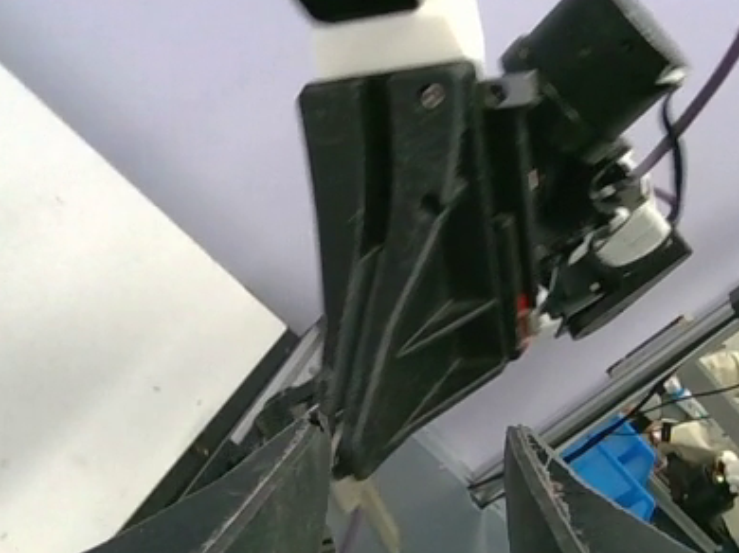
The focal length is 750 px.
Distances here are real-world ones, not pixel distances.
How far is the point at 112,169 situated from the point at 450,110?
705 mm

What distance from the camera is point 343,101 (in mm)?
239

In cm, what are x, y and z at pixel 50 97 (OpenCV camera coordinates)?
(-36.2, -20.2, 90.7)

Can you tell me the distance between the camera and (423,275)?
21.9 centimetres

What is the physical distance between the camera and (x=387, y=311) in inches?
8.40

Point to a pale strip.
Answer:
(379, 517)

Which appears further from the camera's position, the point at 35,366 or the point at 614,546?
the point at 35,366

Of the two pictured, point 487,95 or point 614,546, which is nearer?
point 614,546

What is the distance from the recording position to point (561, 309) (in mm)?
589

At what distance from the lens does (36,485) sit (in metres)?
0.546

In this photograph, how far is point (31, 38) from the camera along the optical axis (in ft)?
2.911

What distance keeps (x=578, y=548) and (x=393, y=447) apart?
13.3cm

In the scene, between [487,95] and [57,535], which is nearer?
[487,95]

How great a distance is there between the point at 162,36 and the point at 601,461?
82.2 cm

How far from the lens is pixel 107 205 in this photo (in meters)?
0.808

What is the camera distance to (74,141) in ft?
2.775

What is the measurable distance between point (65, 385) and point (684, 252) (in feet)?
1.666

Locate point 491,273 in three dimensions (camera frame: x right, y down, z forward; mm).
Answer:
(40, -1, 241)
